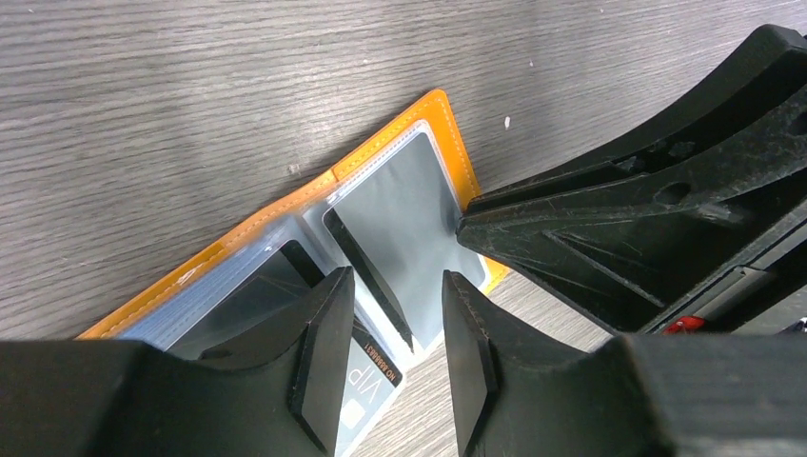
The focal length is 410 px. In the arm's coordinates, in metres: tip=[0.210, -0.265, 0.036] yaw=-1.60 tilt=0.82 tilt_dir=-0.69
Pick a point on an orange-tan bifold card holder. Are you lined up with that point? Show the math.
Orange-tan bifold card holder: pixel (368, 219)
Where the gripper would land if lowered straight down: (374, 268)
Error right in the image ≈ -0.002 m
Error up in the image ≈ 0.020 m
Image right, in the arm's axes = (cos(yaw), sin(yaw)) = (cos(-1.60), sin(-1.60)) = (-0.029, -1.000)
Image up, in the arm's axes = (-sin(yaw), cos(yaw)) = (1.000, -0.029)
Move = error right * image right + error up * image up = -0.002 * (-0.029, -1.000) + 0.020 * (1.000, -0.029) = (0.020, 0.001) m
New position = tip + move = (0.210, -0.265) + (0.020, 0.001) = (0.230, -0.264) m
Distance to move = sqrt(0.020^2 + 0.001^2) = 0.02002 m
Lined up (within 0.02 m)? 0.02002 >= 0.02, so no
